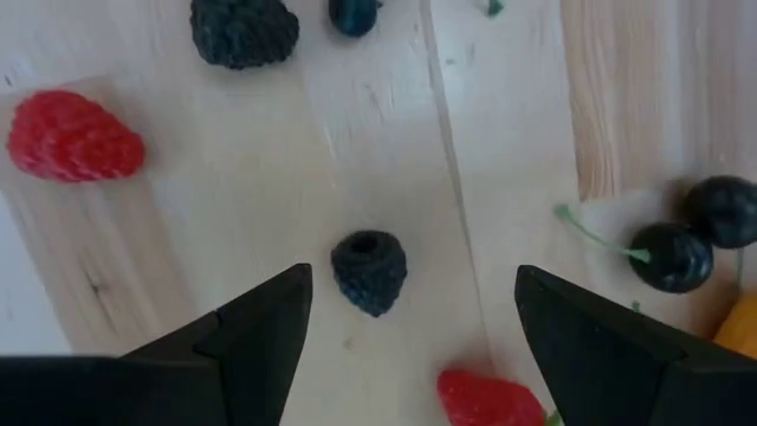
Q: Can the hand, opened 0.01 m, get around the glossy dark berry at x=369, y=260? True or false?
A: false
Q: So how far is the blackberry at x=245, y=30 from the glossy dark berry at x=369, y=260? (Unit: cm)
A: Just about 6.9 cm.
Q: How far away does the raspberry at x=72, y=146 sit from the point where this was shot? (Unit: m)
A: Depth: 0.092 m.
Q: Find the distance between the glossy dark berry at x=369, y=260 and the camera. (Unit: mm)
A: 111 mm from the camera.
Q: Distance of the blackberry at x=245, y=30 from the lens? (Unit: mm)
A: Looks like 94 mm.
